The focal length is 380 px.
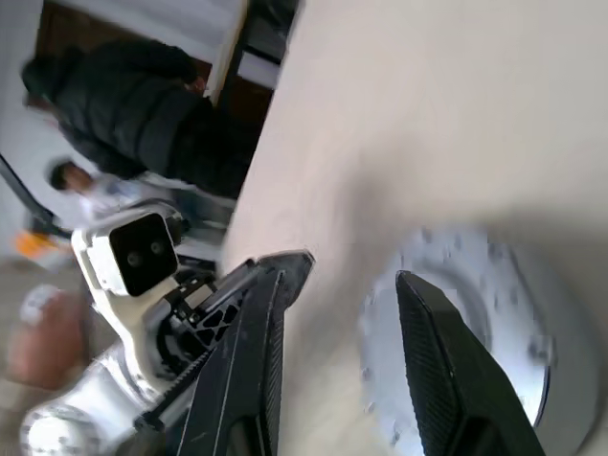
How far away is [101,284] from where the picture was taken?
20.0 cm

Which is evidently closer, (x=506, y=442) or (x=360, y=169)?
(x=506, y=442)

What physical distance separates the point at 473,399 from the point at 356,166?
22.9 cm

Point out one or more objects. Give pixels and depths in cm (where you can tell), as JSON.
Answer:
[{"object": "lid", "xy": [519, 314], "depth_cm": 10.2}, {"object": "dark jacket", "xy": [122, 103]}]

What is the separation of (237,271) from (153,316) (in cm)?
5.0

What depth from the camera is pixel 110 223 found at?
202mm

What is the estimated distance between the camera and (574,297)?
115mm

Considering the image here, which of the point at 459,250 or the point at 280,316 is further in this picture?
the point at 459,250

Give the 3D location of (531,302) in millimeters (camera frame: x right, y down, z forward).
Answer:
(61, 20, 101)

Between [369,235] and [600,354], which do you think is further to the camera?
[369,235]

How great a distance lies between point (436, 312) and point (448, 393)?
1.7 centimetres

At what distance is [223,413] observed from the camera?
0.060 metres

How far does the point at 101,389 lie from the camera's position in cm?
22.6

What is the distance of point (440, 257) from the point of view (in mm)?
131

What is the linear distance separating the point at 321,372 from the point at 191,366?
97mm

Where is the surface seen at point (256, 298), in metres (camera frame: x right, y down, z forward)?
(-0.011, 0.015, 0.083)

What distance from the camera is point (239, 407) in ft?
0.199

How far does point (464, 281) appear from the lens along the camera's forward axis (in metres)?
0.120
